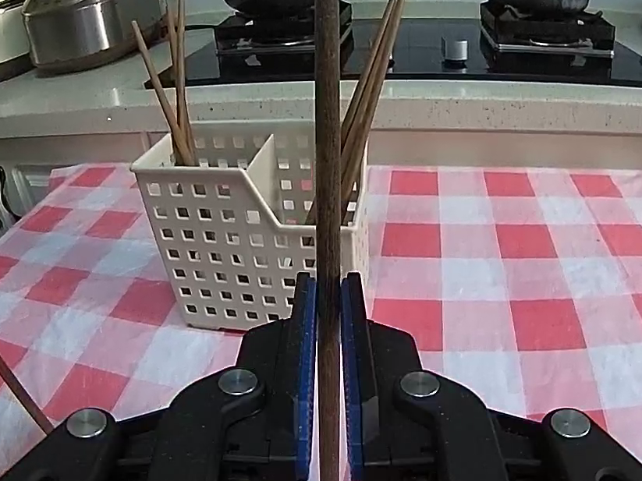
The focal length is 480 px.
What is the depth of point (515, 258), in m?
0.42
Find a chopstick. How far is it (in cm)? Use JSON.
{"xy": [169, 116], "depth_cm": 34.8}
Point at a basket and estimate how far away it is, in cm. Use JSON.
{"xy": [235, 239], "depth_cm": 31.5}
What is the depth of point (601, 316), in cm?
33.3
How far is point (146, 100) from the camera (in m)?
0.63
